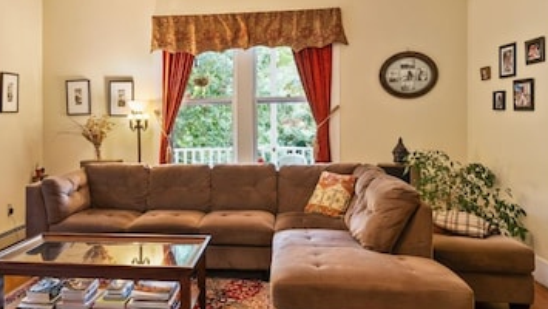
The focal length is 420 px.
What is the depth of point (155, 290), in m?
2.316
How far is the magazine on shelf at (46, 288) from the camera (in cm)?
240.8
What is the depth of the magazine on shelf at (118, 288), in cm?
240.9
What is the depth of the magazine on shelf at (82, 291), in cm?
236.1
